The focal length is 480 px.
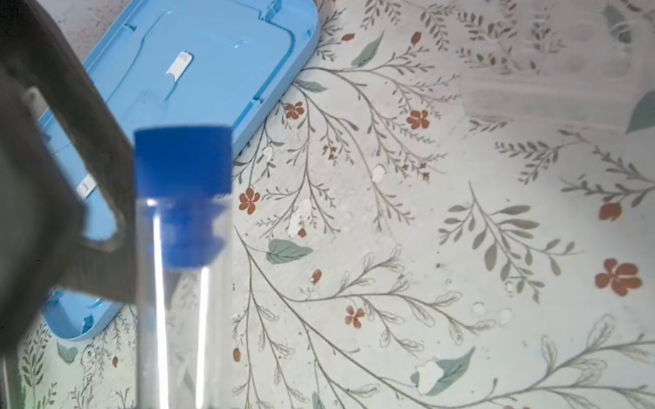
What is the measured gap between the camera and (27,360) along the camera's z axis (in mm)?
364

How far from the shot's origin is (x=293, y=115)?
0.37 meters

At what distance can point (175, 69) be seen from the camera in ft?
1.40

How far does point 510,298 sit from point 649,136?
4.08 inches

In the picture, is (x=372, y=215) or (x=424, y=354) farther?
(x=372, y=215)

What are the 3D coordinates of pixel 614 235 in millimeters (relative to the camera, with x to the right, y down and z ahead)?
(131, 12, 286)

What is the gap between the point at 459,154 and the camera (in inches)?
12.76

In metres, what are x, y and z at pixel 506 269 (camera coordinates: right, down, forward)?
(0.087, 0.030, 0.294)

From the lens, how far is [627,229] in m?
0.29

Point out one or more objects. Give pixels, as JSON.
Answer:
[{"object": "clear tube", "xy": [174, 335]}]

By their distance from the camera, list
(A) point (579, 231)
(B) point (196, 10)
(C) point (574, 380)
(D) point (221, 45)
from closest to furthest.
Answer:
1. (C) point (574, 380)
2. (A) point (579, 231)
3. (D) point (221, 45)
4. (B) point (196, 10)

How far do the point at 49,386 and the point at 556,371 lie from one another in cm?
33.7

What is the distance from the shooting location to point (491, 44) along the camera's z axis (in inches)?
13.59

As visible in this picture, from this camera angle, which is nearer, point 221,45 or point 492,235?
point 492,235

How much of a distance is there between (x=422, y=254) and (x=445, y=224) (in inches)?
0.84

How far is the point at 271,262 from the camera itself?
13.12 inches

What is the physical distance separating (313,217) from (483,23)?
0.541 feet

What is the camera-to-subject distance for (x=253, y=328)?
1.047 ft
